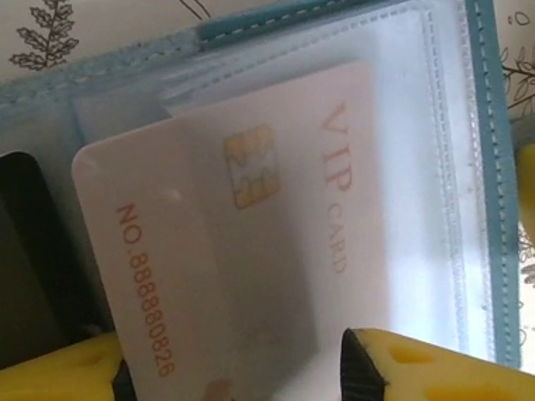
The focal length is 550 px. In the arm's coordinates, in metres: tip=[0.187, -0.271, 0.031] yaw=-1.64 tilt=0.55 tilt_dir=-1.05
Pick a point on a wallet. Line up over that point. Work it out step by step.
Wallet: at (421, 95)
Where the gripper would land: (252, 353)
Gap right in the image ≈ 0.039 m
Gap up in the image ≈ 0.043 m
Image right, in the arm's axes = (cos(yaw), sin(yaw)) = (cos(-1.64), sin(-1.64)) = (-0.069, -0.998)
Image up, in the arm's axes = (-sin(yaw), cos(yaw)) = (0.998, -0.069)
Move = gap right × image right + gap up × image up = 0.039 × (-0.069, -0.998) + 0.043 × (0.998, -0.069) = (0.040, -0.042) m
Target = tip + move = (0.187, -0.271) + (0.040, -0.042) = (0.227, -0.313) m
Length of the move = √(0.040² + (-0.042)²) = 0.058 m
Lined up before the move (within 0.02 m)? 0.058 ≥ 0.02, so no
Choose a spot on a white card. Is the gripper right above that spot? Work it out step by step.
White card: at (237, 222)
Where the gripper would land: (252, 353)
Gap right in the image ≈ -0.005 m
Gap up in the image ≈ 0.026 m
Image right, in the arm's axes = (cos(yaw), sin(yaw)) = (cos(-1.64), sin(-1.64)) = (-0.069, -0.998)
Image up, in the arm's axes = (-sin(yaw), cos(yaw)) = (0.998, -0.069)
Move = gap right × image right + gap up × image up = -0.005 × (-0.069, -0.998) + 0.026 × (0.998, -0.069) = (0.026, 0.003) m
Target = tip + move = (0.187, -0.271) + (0.026, 0.003) = (0.213, -0.268) m
Length of the move = √(0.026² + 0.003²) = 0.026 m
Lined up (within 0.02 m)? 0.026 ≥ 0.02, so no
